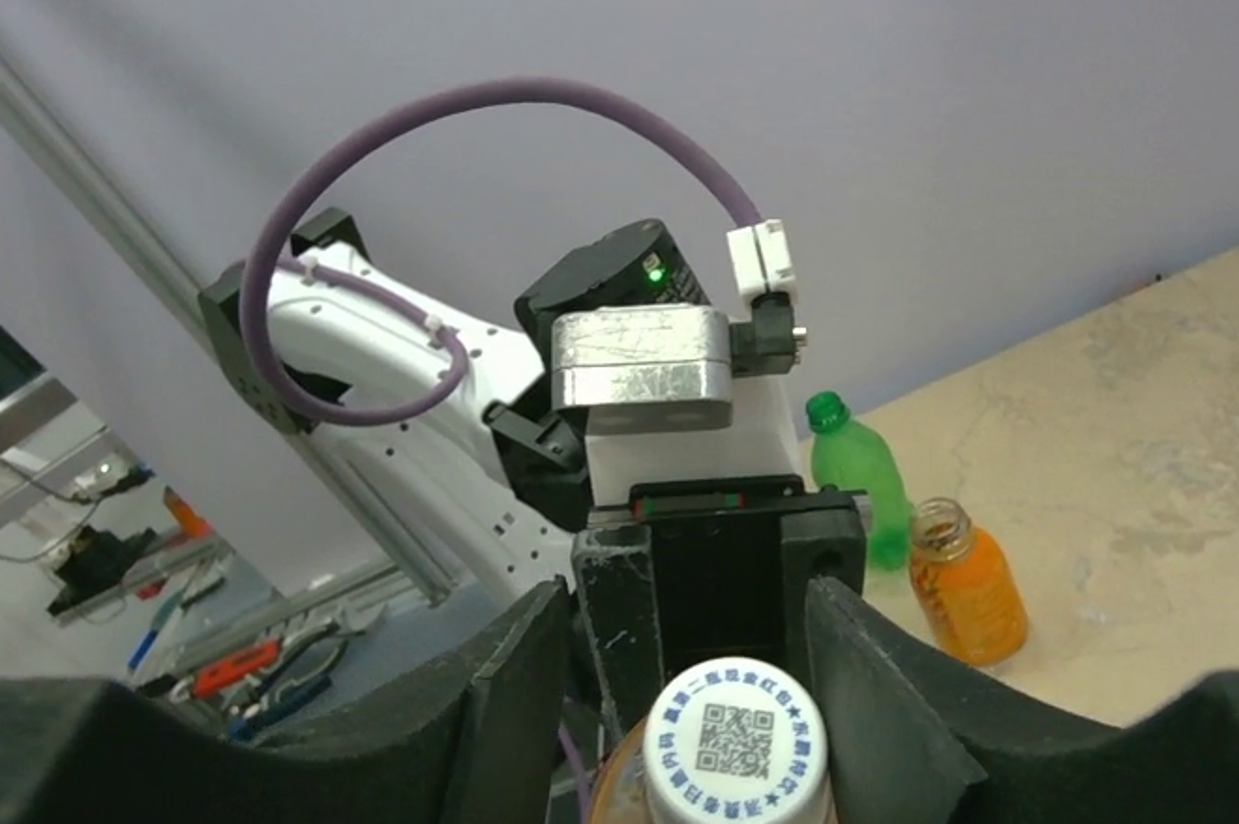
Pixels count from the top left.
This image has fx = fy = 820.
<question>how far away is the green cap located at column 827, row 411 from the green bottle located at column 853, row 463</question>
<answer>4.5 centimetres</answer>
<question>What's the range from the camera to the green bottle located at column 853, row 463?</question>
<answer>60.0 centimetres</answer>
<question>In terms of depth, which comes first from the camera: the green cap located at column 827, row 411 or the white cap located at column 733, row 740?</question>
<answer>the white cap</answer>
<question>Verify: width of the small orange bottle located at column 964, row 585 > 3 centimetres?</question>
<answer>yes</answer>
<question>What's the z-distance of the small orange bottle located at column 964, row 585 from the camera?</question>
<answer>50.8 centimetres</answer>
